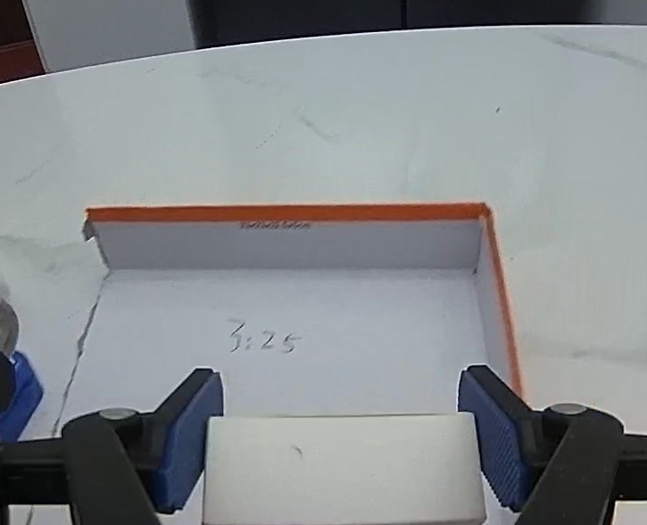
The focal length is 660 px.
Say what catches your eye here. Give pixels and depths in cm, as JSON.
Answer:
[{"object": "white rectangular box", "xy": [343, 477], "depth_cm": 12.0}]

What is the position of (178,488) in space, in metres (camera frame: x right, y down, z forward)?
(-0.024, 0.037, 0.103)

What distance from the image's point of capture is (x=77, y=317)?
0.387 m

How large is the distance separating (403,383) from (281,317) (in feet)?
0.261

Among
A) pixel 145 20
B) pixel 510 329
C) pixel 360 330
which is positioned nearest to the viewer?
pixel 510 329

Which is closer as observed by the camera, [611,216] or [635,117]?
[611,216]

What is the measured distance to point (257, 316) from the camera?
0.374m

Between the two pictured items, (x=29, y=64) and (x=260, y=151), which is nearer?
(x=260, y=151)

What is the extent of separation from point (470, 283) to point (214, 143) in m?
0.231

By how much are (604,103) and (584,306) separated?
0.722 ft

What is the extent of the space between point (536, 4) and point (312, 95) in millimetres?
1071

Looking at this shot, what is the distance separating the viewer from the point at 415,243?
0.375m

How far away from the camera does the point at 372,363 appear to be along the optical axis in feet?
1.141

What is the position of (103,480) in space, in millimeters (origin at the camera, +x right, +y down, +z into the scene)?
(-28, 28, 78)

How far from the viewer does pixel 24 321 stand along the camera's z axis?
1.273 feet

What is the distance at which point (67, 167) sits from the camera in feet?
1.621

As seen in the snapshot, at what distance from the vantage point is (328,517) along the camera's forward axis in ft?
0.378

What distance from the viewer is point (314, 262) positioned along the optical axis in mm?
390
